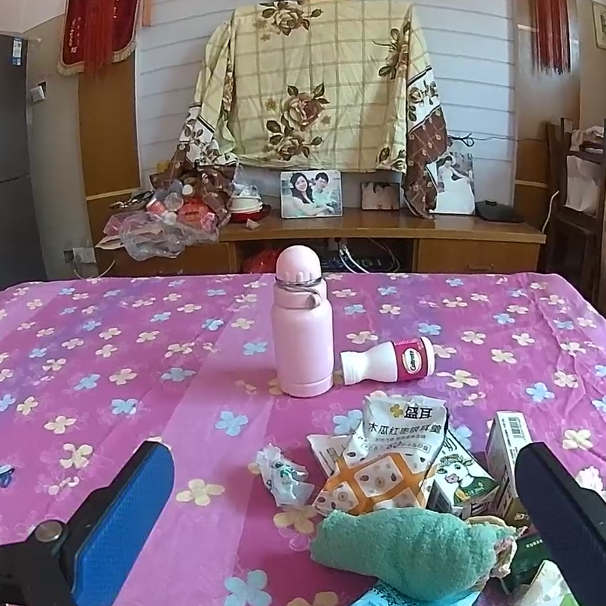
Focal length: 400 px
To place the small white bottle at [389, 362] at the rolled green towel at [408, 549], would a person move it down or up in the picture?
Down.
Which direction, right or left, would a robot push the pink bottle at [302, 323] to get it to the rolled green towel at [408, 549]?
Right.
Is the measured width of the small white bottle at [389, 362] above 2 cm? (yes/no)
Yes.
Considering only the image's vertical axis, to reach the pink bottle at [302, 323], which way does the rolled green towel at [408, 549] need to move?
Up.
